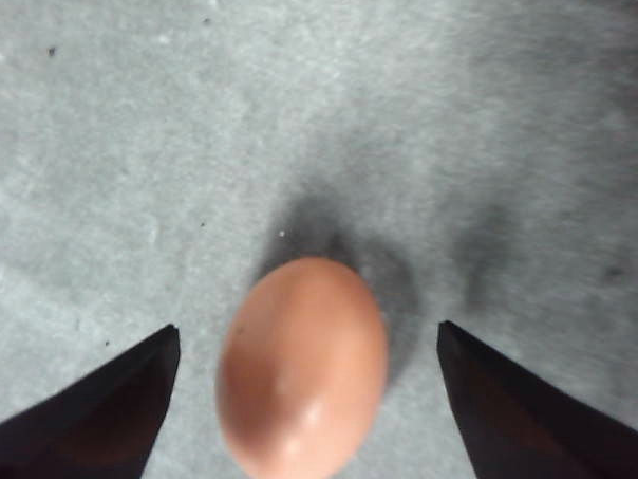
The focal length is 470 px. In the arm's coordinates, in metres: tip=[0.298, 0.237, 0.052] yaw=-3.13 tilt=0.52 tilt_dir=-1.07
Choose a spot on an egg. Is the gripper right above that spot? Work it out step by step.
Egg: at (302, 368)
Spot straight below the gripper: (312, 338)
Error right in the picture ~ 0.001 m
Error up in the picture ~ -0.005 m
Picture right, in the arm's axes = (cos(yaw), sin(yaw)) = (cos(-3.13), sin(-3.13)) = (-1.000, -0.012)
Picture up, in the arm's axes = (-sin(yaw), cos(yaw)) = (0.012, -1.000)
Move = error right * picture right + error up * picture up = 0.001 * (-1.000, -0.012) + (-0.005) * (0.012, -1.000) = (-0.001, 0.005) m
New position = tip + move = (0.298, 0.237) + (-0.001, 0.005) = (0.297, 0.242) m
Distance to move = sqrt((-0.001)**2 + 0.005**2) = 0.005 m
Lined up (within 0.02 m)? 0.005 < 0.02, so yes
